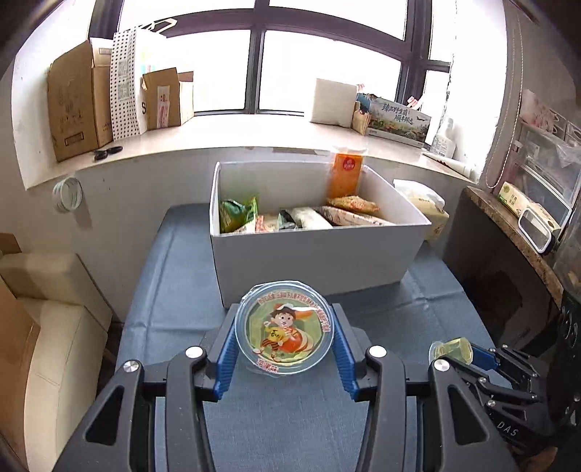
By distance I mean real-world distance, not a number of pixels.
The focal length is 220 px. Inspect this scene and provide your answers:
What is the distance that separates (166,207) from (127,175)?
12.6 centimetres

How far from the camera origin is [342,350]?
8.5 cm

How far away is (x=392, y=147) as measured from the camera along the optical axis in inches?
23.80

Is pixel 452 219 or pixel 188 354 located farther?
pixel 452 219

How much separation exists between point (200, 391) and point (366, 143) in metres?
0.675

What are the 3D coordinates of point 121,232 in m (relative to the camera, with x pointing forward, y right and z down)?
(0.472, -0.436, -0.049)

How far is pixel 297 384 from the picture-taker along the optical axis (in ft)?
0.703

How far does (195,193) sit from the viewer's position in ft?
1.480

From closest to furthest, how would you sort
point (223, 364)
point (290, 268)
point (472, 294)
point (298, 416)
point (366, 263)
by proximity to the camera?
1. point (223, 364)
2. point (298, 416)
3. point (290, 268)
4. point (366, 263)
5. point (472, 294)

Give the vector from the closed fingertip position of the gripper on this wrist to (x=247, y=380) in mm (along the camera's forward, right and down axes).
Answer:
(82, -42, 106)

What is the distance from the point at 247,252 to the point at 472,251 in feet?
3.483

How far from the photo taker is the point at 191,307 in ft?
0.899

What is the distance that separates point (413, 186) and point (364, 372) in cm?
43.3

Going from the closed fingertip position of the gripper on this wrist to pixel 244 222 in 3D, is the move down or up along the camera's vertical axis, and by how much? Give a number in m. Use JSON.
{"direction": "up", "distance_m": 0.078}

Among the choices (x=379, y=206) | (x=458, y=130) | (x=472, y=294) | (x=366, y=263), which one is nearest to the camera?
(x=366, y=263)

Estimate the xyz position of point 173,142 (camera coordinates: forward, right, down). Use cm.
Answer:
(42.9, -26.4, -25.4)

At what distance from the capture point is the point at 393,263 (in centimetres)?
30.1

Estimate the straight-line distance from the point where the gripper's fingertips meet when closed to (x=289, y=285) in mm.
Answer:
25

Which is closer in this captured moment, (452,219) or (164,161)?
(164,161)

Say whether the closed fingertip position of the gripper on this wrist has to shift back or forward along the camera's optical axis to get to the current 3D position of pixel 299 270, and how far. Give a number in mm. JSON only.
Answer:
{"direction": "forward", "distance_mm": 128}

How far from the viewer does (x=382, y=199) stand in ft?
1.224

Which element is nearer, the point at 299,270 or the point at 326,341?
the point at 326,341

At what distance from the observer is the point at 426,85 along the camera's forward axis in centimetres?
67.9

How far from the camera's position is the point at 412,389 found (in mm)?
61

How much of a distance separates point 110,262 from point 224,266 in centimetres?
55.9

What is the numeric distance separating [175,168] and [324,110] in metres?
0.578

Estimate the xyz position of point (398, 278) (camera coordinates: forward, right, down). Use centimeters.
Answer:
(33.9, 18.8, 4.5)
